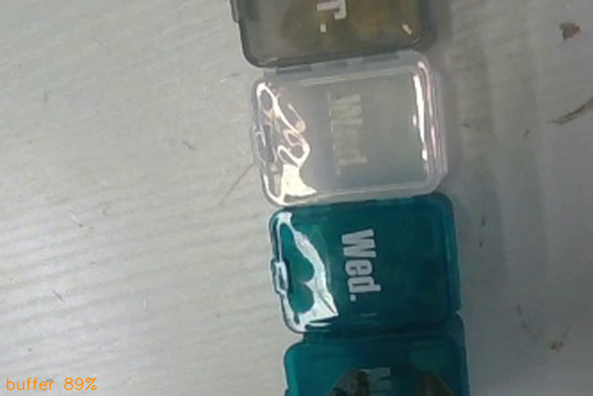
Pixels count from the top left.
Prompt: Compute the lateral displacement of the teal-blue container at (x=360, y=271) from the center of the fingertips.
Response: left: 0.7 cm

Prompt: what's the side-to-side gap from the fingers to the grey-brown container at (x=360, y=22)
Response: left: 0.6 cm

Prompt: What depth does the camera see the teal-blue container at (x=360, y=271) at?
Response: about 14.9 cm

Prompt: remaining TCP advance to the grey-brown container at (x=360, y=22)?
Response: about 4.7 cm

